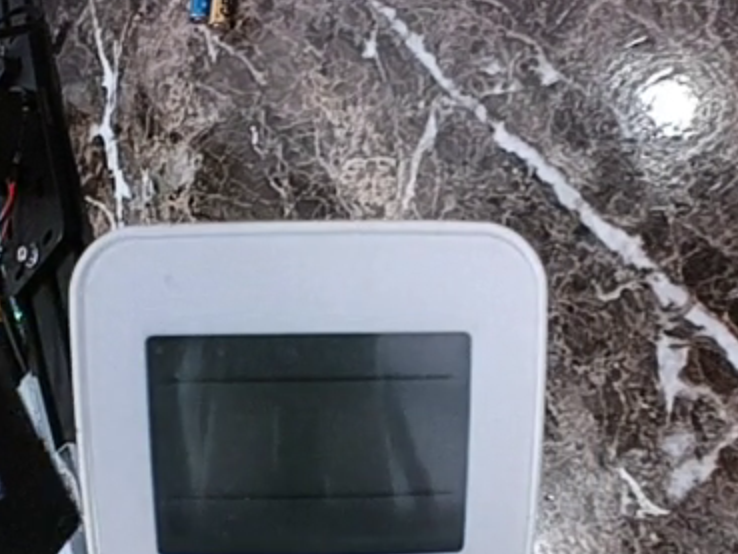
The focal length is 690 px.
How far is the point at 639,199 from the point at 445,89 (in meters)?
0.077

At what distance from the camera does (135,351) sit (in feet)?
0.231

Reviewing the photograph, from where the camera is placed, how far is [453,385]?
7.4 cm

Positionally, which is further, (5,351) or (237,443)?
(5,351)

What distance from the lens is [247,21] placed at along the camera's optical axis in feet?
0.941

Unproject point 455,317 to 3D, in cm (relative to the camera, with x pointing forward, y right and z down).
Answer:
(7.4, 0.9, 0.4)

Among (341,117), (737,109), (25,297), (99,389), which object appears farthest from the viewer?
(25,297)

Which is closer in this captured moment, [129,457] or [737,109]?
[129,457]

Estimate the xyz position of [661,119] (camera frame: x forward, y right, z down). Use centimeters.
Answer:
(18.3, 8.4, -4.6)

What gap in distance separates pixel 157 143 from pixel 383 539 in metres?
0.275

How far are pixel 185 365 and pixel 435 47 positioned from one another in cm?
18.8

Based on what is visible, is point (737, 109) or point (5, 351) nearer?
point (737, 109)

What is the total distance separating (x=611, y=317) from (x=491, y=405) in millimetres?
123

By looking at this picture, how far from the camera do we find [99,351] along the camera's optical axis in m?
0.070

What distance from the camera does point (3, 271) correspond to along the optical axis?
1.220ft

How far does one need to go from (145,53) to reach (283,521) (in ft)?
1.025

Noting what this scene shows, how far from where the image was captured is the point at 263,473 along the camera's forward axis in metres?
0.071

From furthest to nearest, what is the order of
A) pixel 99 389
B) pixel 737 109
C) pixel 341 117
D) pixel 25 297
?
pixel 25 297 > pixel 341 117 > pixel 737 109 > pixel 99 389

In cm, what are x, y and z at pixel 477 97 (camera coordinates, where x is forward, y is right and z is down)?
(21.8, 3.6, -5.9)

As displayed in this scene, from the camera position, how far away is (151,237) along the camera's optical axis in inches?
2.78

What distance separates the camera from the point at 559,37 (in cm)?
20.4

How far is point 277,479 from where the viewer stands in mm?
71
